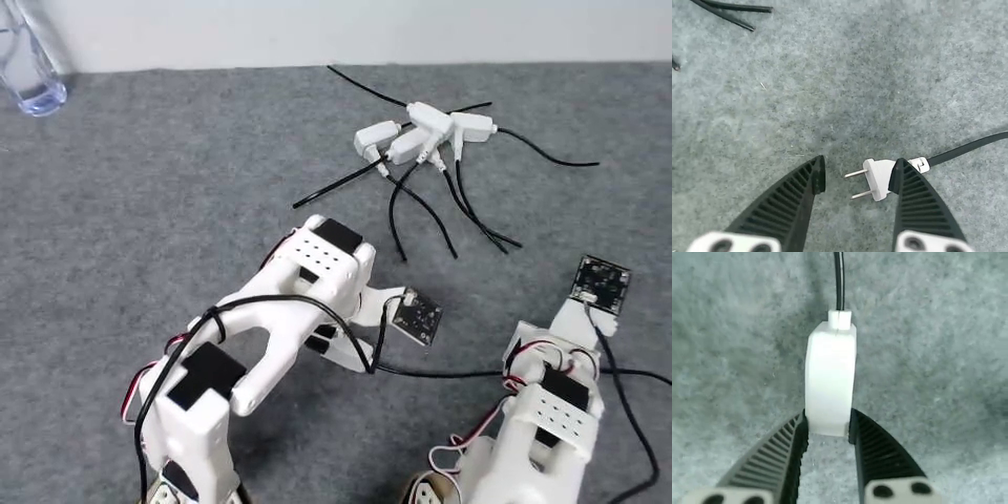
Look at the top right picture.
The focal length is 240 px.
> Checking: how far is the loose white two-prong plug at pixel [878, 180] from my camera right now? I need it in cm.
14.0 cm
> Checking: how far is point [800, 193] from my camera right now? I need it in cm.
9.9 cm
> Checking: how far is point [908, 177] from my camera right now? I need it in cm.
11.9 cm
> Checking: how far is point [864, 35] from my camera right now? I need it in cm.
17.2 cm
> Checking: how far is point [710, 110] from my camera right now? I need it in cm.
15.6 cm
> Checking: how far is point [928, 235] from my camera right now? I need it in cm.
8.4 cm
